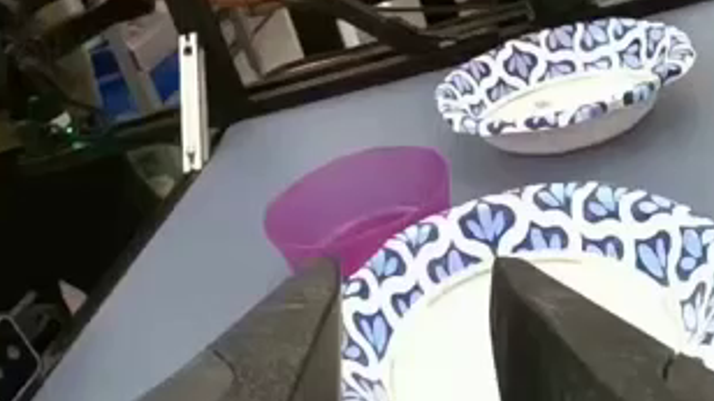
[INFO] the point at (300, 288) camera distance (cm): 9
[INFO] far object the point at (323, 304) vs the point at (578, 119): point at (578, 119)
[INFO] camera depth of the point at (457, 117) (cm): 55
